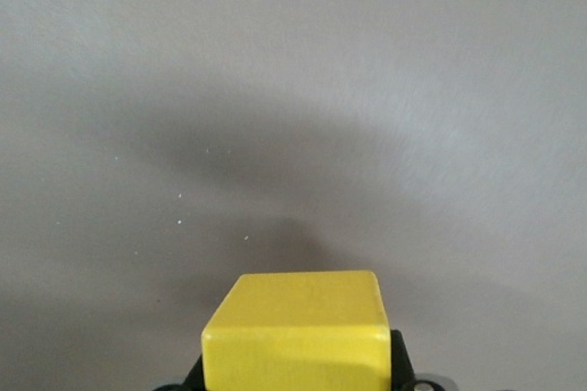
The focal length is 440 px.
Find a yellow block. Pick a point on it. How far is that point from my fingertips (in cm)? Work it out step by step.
Where the fingertips would meet: at (308, 360), depth ≈ 16.4 cm
Yellow block: at (297, 341), depth ≈ 11.3 cm
Ahead = object depth - fingertip depth = 11.3 - 16.4 = -5.1 cm
Right of the fingertips ≈ 0.1 cm
Down from the fingertips ≈ -2.4 cm
Total distance = sqrt(ahead^2 + right^2 + down^2) = sqrt((-5.1)^2 + 0.1^2 + (-2.4)^2) = 5.6 cm
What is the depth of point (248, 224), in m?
0.236
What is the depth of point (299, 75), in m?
0.226
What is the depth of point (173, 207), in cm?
23.5
